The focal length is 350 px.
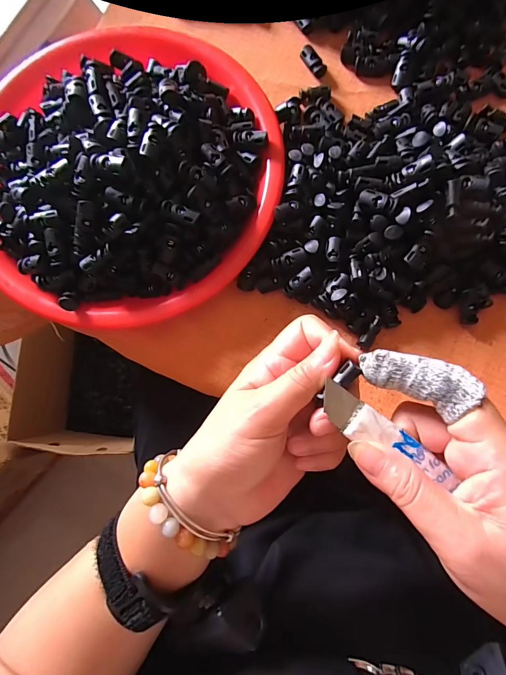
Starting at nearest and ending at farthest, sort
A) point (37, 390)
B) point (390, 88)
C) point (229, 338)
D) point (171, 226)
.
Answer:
point (171, 226)
point (229, 338)
point (390, 88)
point (37, 390)

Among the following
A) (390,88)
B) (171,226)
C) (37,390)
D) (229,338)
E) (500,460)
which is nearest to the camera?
(500,460)

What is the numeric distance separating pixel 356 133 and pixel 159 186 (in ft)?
0.561

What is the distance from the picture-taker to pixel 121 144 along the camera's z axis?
24.4cm

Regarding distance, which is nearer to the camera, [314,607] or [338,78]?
[314,607]

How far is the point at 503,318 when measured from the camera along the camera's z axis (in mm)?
272

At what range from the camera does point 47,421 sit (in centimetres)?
67.6

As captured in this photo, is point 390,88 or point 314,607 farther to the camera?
point 390,88

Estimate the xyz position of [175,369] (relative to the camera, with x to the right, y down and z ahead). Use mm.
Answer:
(-63, 26, 286)

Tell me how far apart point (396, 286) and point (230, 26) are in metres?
0.291

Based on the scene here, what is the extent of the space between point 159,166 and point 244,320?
12.7 centimetres

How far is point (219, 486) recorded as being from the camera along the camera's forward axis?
0.182 metres

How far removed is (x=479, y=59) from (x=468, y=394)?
1.053ft

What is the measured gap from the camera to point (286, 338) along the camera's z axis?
20.6 cm

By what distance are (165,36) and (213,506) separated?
1.241 ft

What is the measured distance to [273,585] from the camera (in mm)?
260

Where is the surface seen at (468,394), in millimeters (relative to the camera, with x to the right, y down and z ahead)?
(96, 25, 156)

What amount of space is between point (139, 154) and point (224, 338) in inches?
5.65

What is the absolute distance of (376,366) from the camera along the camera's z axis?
174 millimetres

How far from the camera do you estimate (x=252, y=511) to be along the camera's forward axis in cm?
19.7

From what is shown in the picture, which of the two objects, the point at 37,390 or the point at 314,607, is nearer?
the point at 314,607

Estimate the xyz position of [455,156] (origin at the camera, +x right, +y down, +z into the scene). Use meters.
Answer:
(0.151, -0.134, 0.262)

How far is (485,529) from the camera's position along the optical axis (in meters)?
0.145
